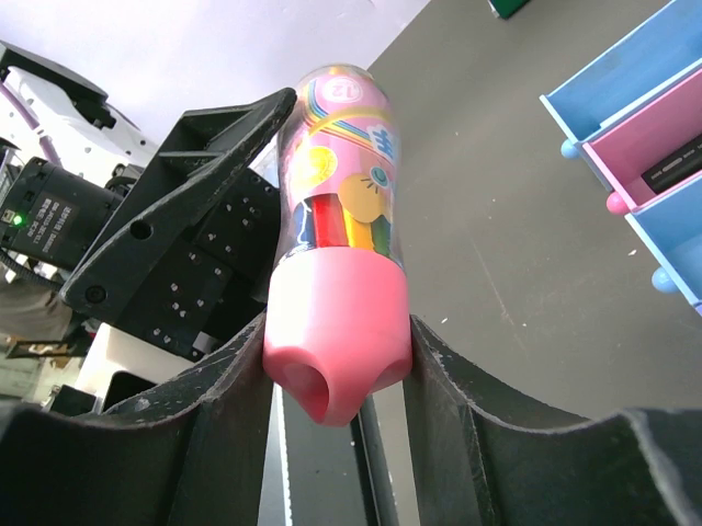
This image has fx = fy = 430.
farther of the surface at x=478, y=498 and the surface at x=636, y=196	the surface at x=636, y=196
the surface at x=451, y=469 distance from viewpoint	7.7 cm
the surface at x=611, y=385/the surface at x=452, y=229 farther from lens	the surface at x=452, y=229
the surface at x=544, y=386-the surface at x=337, y=203 closer to camera	the surface at x=337, y=203
